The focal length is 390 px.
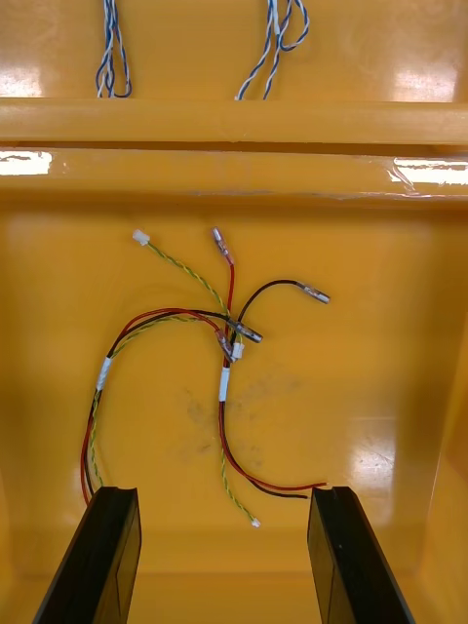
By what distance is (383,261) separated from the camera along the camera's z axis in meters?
0.224

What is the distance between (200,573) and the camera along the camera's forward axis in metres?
0.283

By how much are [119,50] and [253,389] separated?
0.201 meters

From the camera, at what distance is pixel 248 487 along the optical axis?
0.264 meters

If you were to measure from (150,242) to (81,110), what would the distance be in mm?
84

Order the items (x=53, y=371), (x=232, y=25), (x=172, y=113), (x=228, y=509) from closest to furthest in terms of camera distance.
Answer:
1. (x=172, y=113)
2. (x=232, y=25)
3. (x=53, y=371)
4. (x=228, y=509)

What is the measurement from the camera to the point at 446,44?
0.644ft

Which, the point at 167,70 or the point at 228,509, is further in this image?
the point at 228,509

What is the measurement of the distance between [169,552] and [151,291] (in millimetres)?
194

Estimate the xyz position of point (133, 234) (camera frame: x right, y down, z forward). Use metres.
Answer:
(-0.052, -0.043, 0.216)

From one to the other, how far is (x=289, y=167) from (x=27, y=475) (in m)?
0.254

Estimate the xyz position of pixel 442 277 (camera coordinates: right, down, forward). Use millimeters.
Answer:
(129, -20, 228)

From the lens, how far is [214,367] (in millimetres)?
239

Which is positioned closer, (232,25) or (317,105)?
(317,105)

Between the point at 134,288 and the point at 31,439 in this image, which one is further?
the point at 31,439

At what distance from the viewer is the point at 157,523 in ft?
0.886

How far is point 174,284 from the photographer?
0.224m

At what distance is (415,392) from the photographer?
248mm

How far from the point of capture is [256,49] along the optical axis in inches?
7.62

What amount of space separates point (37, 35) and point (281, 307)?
0.623 feet

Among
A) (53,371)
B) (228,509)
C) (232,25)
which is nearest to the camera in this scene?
(232,25)

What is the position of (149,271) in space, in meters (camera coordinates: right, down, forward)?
(-0.044, -0.023, 0.222)

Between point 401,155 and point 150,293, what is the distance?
0.145 meters
